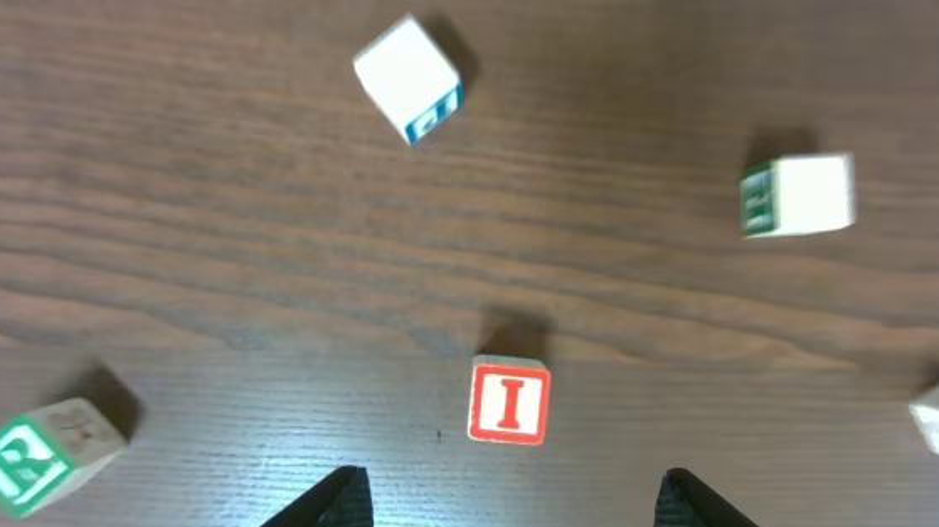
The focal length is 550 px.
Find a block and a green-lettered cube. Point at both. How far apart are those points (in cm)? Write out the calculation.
Block: pixel (58, 443), depth ≈ 20.3 cm
Green-lettered cube: pixel (798, 201), depth ≈ 21.8 cm
Difference across the image ≈ 30.1 cm
Depth difference = 21.8 - 20.3 = 1.5 cm
Distance = √(difference across the image² + depth difference²) = √(30.1² + 1.5²) = 30.1 cm
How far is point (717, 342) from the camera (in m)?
0.250
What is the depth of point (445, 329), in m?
0.241
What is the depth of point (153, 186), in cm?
23.0
